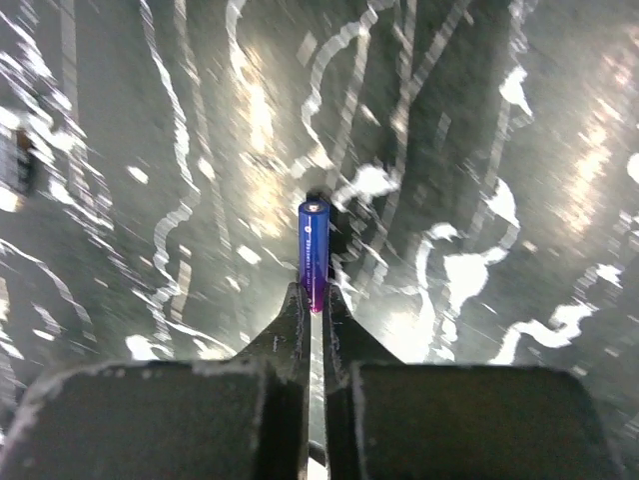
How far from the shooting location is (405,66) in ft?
0.34

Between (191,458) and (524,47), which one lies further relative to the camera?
(524,47)

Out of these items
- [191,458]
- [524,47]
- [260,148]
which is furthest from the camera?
[260,148]

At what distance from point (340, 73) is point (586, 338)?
0.429 feet

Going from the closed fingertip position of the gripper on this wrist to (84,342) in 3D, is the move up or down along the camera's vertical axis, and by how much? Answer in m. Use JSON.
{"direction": "down", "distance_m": 0.032}

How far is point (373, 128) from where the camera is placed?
116 millimetres

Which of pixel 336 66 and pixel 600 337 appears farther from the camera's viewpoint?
pixel 600 337

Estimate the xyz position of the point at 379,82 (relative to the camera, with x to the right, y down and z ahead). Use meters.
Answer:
(0.016, -0.045, 0.109)

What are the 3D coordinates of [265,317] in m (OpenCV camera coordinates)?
(-0.025, 0.031, 0.168)

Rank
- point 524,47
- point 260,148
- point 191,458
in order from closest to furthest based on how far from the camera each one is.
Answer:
point 191,458
point 524,47
point 260,148

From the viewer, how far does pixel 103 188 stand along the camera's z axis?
0.14m

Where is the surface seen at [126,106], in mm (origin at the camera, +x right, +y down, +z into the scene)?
(-64, -44, 125)

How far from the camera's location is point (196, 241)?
151 millimetres

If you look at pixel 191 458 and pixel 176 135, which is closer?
pixel 191 458

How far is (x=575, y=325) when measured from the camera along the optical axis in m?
0.14

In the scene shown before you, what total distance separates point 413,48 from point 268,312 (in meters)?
0.11

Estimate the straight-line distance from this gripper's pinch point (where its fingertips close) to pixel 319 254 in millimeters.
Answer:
22

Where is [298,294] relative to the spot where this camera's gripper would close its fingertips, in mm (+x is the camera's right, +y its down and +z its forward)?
(-7, -2, -16)

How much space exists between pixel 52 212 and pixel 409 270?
143 mm

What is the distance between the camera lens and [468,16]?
0.10 m

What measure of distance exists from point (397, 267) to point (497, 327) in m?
0.05

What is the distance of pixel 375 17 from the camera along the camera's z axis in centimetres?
10.0

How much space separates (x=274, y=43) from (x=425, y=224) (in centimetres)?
7.2

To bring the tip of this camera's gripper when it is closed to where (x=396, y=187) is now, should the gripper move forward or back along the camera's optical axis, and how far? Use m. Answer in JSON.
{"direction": "back", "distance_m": 0.024}

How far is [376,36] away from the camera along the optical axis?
102 millimetres

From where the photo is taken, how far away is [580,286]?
0.13 m

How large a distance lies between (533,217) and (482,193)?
0.060ft
